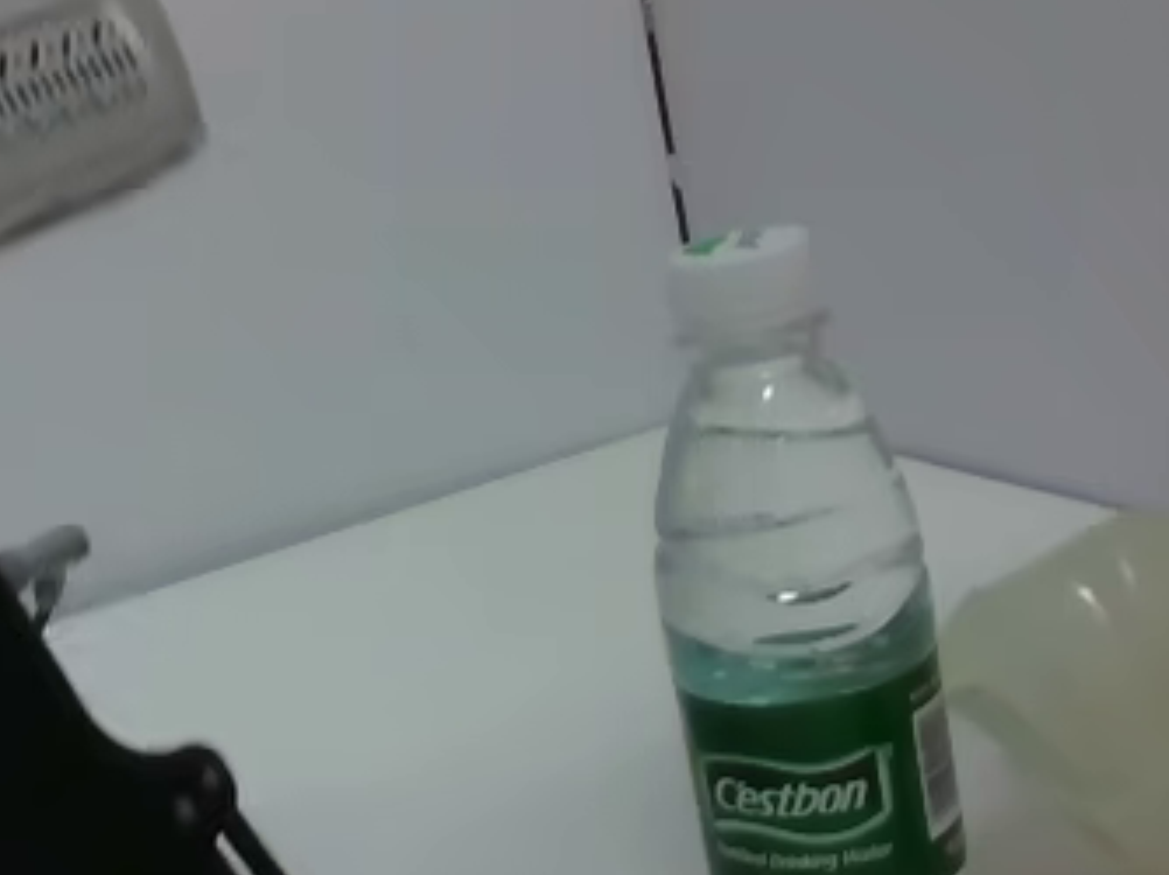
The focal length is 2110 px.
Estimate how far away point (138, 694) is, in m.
0.814
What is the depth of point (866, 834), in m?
0.468
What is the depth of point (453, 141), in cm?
95.3
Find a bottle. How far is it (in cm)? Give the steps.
Location: (796, 589)
Opposite edges: (668, 651), (934, 604)
Apparent span = √((934 − 668)² + (651 − 604)²) = 270 px
Physical span ≈ 5.9 cm
Distance from the camera = focal length × physical span / apparent span = 2110 × 5.9 / 270 = 46.1 cm
